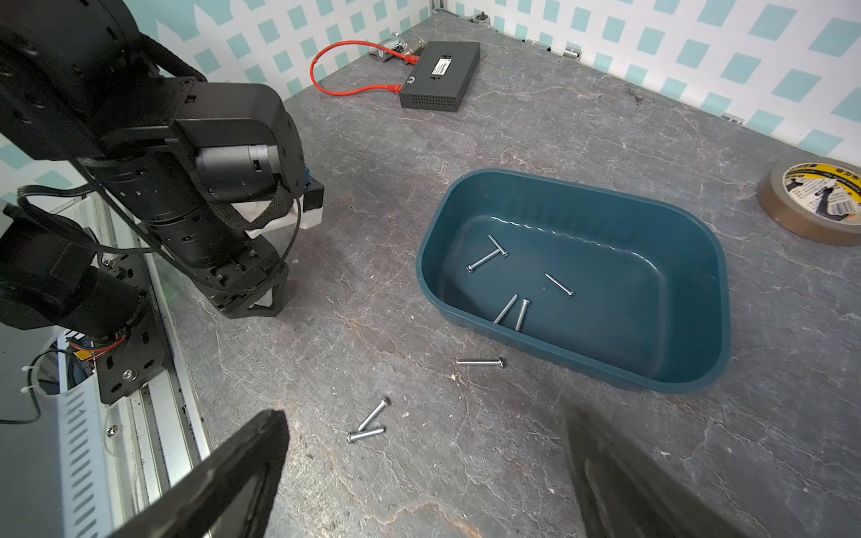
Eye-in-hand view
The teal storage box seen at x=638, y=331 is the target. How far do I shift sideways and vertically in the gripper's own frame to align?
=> Move the gripper 20.4 cm right and 9.9 cm down.
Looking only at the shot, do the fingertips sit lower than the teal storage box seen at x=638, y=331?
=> Yes.
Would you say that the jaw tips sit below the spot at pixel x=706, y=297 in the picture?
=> Yes.
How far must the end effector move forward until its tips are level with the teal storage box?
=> Looks like 17.0 cm.
